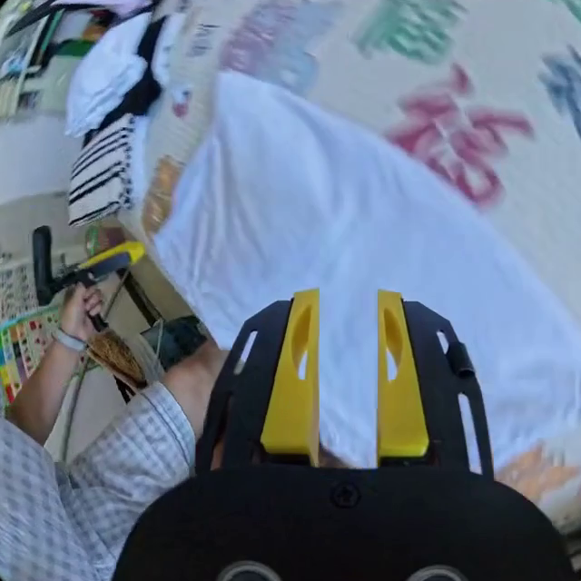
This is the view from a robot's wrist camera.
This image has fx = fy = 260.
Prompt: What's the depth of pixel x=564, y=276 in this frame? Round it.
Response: Estimated at 12 centimeters.

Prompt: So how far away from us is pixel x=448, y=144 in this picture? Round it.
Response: I'd estimate 15 centimeters.

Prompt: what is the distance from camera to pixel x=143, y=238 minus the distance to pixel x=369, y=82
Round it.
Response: It's 28 centimeters farther away.

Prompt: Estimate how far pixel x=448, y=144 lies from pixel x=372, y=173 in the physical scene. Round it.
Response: Just about 7 centimeters.

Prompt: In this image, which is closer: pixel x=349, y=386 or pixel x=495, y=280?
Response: Pixel x=495, y=280, I think.

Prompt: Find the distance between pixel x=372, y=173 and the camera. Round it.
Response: Its depth is about 19 centimeters.

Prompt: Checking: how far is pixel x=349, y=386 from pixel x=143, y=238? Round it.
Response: About 44 centimeters, straight-line.

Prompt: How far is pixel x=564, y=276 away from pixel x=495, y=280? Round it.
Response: roughly 6 centimeters

